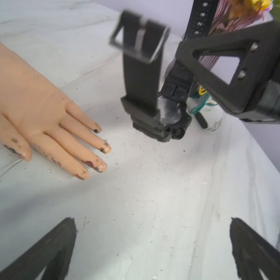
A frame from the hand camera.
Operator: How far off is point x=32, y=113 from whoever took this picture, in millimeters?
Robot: roughly 182 mm
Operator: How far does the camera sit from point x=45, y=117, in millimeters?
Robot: roughly 188 mm
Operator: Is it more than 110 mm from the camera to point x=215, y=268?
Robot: yes
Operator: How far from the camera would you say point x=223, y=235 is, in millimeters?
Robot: roughly 259 mm
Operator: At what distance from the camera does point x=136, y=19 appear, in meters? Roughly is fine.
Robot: roughly 0.07 m
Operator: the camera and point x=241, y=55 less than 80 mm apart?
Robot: no
